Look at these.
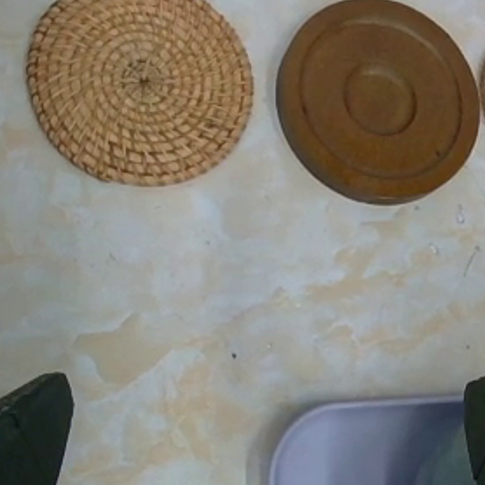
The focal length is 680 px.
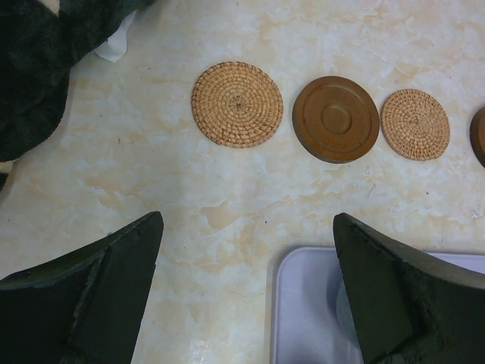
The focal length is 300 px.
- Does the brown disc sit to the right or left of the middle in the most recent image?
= right
